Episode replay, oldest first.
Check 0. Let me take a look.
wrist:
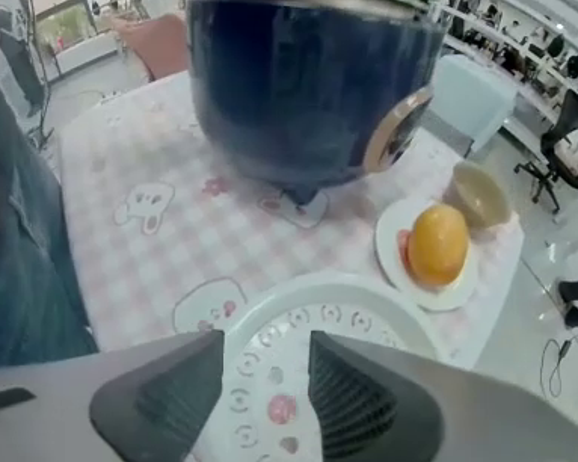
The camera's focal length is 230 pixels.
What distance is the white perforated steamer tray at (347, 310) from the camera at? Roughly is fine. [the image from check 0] 0.24 meters.
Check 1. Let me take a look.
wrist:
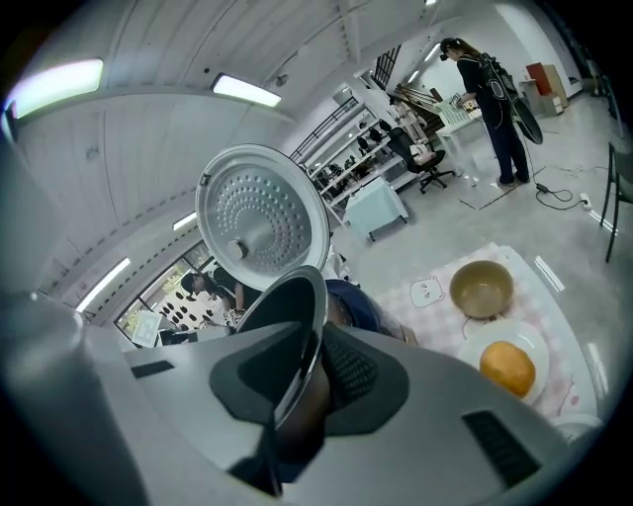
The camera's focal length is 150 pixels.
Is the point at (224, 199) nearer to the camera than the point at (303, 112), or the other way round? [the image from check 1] The point at (224, 199).
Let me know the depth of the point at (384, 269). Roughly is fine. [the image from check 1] 1.57 meters.
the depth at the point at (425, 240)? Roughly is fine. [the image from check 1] 1.41 meters.
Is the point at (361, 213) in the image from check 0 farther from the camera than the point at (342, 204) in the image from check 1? No.
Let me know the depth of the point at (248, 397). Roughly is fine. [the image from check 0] 0.19 meters.
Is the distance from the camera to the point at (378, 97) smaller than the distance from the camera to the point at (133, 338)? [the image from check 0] Yes.
